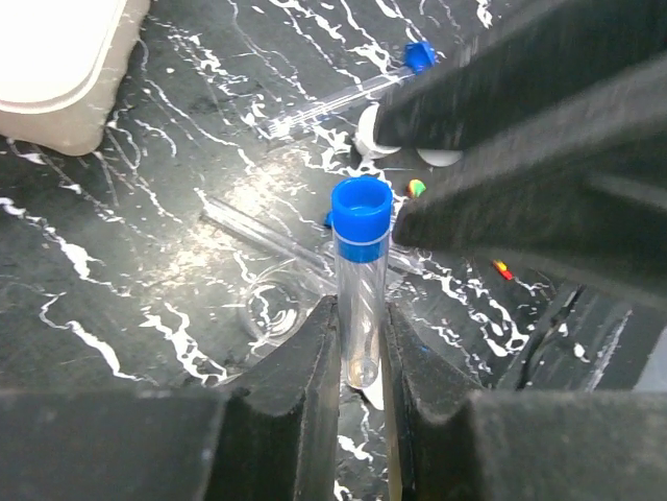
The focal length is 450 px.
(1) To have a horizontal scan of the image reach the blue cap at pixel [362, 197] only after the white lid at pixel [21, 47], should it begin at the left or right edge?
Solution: left
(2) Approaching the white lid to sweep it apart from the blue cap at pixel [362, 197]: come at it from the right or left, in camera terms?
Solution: right
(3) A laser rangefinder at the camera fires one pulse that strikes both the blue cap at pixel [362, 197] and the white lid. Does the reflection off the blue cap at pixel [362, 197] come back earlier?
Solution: yes
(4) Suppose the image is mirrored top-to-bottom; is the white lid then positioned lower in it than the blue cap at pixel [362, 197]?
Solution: yes
